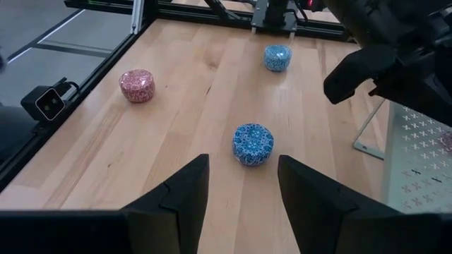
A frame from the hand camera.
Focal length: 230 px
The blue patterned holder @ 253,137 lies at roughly 35cm from the camera.
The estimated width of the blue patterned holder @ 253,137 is 6cm.
